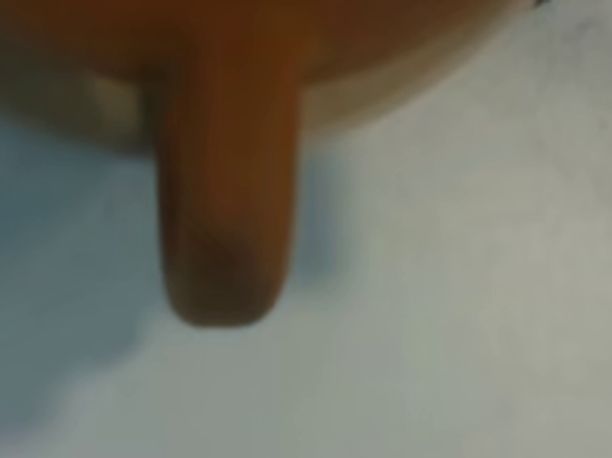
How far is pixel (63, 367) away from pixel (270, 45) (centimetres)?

About 7.7 centimetres

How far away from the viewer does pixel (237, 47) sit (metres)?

About 0.118 metres

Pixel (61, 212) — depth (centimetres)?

About 17.7 centimetres

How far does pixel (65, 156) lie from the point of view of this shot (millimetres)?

About 176 millimetres

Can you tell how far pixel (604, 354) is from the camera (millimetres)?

About 198 millimetres

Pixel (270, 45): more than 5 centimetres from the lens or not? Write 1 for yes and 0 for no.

1

